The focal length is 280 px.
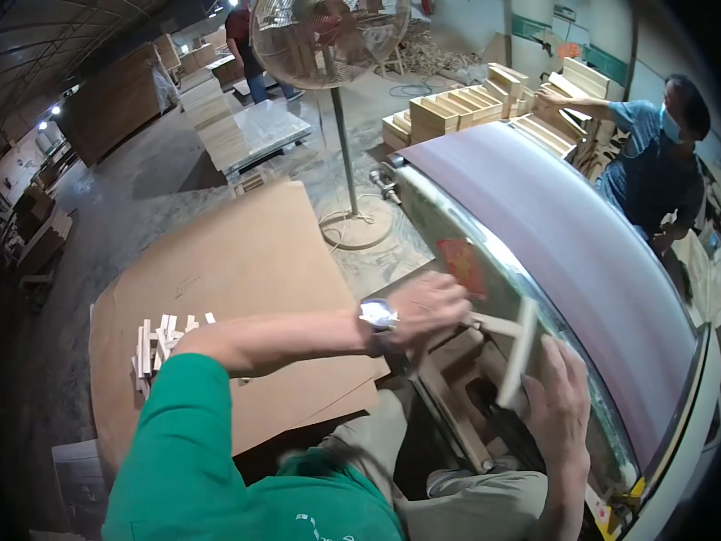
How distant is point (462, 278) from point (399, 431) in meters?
0.373

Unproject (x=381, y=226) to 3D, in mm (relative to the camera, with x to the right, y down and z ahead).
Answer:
(115, -241, 1503)

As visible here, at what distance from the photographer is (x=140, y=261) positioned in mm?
918

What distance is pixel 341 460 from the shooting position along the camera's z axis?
1.424ft

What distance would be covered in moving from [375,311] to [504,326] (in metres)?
0.182

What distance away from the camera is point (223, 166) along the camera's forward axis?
1.760 m

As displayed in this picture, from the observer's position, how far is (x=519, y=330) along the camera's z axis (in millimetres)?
325

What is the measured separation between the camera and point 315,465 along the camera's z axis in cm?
41.8

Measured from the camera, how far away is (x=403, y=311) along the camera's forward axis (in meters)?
0.311

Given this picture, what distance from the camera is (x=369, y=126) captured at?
7.117 ft

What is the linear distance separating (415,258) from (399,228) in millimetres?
228

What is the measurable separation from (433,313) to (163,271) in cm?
95.9

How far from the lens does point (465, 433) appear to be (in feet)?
1.595

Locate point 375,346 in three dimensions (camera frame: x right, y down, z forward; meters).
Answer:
(0.018, 0.084, 0.298)

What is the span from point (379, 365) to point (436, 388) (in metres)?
0.138

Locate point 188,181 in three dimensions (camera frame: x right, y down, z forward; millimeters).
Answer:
(-1567, -849, 2109)

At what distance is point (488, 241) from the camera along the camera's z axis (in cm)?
49.6
